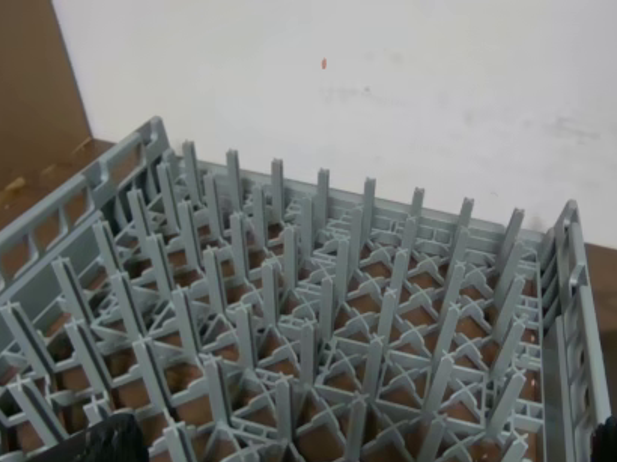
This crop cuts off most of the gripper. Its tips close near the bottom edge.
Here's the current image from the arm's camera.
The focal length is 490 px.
Which way is the square grey plastic dish rack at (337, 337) from the gripper, left or right?
Answer:
left
How much reach is still needed along the approach axis to get level with the square grey plastic dish rack?
Answer:
around 311 mm
